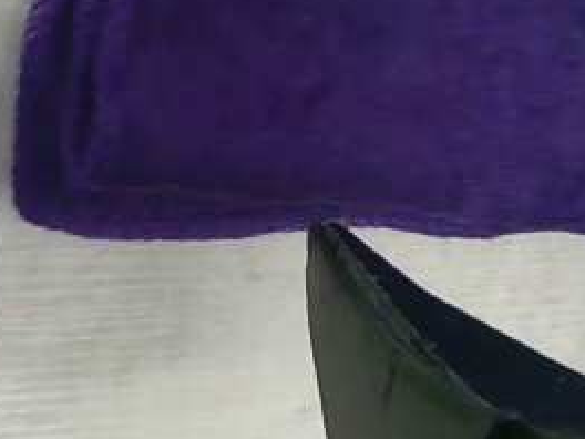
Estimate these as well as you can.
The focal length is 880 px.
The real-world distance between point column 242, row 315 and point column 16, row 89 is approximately 83 mm.
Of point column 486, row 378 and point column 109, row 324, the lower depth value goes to point column 486, row 378.
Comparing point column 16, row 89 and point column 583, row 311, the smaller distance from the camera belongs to point column 16, row 89.
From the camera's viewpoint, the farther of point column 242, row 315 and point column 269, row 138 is point column 242, row 315.
